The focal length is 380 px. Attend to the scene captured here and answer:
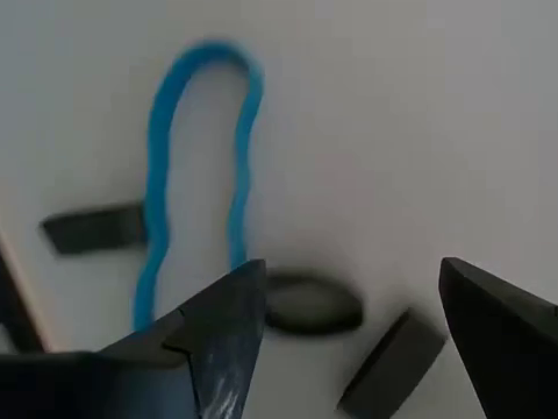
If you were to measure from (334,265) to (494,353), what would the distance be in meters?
0.10

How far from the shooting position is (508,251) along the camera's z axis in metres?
0.15

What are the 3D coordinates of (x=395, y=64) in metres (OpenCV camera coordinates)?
(0.049, -0.061, 0.153)

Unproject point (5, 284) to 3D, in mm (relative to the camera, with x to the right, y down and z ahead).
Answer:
(-146, 40, 219)

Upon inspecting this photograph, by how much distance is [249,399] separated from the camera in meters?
0.19

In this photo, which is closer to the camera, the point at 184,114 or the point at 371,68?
the point at 371,68

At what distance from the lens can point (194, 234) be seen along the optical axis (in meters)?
0.18

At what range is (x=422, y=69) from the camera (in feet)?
0.49

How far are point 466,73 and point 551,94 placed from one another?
34mm

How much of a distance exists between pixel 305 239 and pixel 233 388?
0.10m

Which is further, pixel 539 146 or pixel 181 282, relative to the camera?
pixel 181 282

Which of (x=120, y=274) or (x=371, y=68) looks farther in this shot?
(x=120, y=274)

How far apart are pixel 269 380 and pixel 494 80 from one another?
16.9 cm

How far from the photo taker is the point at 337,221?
0.17 metres

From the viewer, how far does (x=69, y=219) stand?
195 millimetres

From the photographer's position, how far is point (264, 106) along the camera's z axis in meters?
0.17

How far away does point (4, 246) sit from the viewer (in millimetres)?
216
